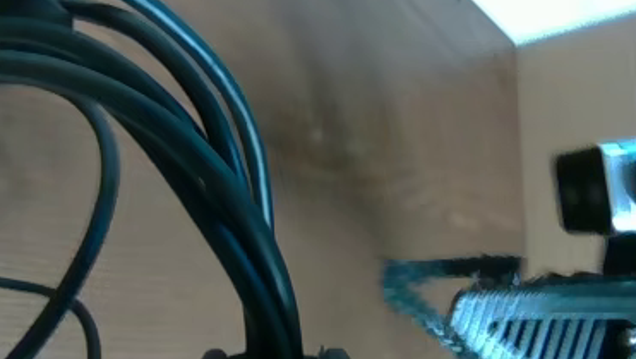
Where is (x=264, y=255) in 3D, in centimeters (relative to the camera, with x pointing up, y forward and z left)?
(-1.2, 8.9, 0.9)

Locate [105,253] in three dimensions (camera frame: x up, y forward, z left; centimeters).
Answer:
(-4.5, 33.0, 13.0)

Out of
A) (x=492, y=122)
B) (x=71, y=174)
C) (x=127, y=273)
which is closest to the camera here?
(x=71, y=174)

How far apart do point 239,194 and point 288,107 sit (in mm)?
396

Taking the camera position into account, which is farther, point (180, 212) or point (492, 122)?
point (492, 122)

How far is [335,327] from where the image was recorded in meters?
0.498

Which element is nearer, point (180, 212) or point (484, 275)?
point (484, 275)

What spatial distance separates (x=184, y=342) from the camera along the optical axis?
14.50 inches

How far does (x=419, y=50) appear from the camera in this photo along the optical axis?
0.689m

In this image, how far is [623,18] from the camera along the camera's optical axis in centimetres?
87.3

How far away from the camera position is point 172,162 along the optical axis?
9.1cm

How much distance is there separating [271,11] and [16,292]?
30.7 cm

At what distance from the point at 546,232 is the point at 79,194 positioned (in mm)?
749

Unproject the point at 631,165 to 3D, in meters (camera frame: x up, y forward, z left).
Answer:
(0.006, 0.247, -0.134)

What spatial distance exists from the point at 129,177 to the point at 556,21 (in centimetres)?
78.9

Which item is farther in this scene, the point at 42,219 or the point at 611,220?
the point at 42,219

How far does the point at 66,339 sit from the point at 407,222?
39.8 centimetres

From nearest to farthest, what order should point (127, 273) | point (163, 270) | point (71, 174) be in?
1. point (71, 174)
2. point (127, 273)
3. point (163, 270)

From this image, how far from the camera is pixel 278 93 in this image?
47.3 centimetres

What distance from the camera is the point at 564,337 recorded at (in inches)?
7.81

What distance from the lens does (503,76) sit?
91.1 centimetres

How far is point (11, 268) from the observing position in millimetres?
285

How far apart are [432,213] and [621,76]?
416 millimetres
